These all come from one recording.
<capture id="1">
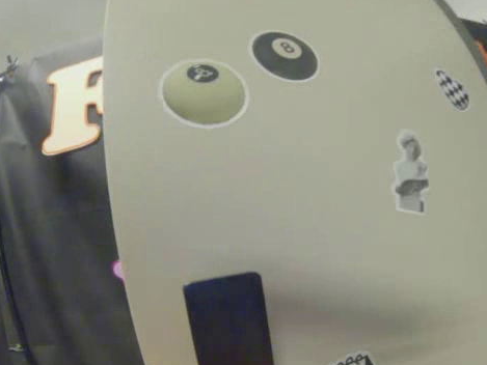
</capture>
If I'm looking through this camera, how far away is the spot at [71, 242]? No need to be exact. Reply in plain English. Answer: Looking through the camera, the spot at [71, 242] is about 78 cm away.
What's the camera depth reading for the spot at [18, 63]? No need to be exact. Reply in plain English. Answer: Seen from the camera, the spot at [18, 63] lies at a depth of 95 cm.
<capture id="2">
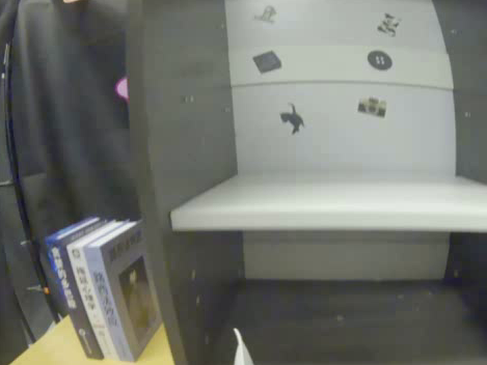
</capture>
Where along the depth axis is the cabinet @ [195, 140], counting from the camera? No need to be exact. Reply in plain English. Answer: The cabinet @ [195, 140] is at a depth of 34 cm.
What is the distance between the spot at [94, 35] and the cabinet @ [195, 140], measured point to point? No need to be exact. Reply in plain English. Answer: Between the spot at [94, 35] and the cabinet @ [195, 140], the distance is 54 cm.
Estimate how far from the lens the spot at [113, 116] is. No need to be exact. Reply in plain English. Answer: The camera depth at the spot at [113, 116] is 66 cm.
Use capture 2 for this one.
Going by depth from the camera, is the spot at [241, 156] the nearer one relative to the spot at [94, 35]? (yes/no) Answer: Yes
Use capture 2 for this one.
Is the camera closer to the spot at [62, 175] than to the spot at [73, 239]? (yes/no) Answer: No
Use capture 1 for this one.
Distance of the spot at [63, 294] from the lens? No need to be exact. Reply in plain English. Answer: Relative to the camera, the spot at [63, 294] sits at a depth of 75 cm.
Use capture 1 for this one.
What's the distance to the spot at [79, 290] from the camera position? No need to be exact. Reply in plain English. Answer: The spot at [79, 290] appears at a camera distance of 75 cm.
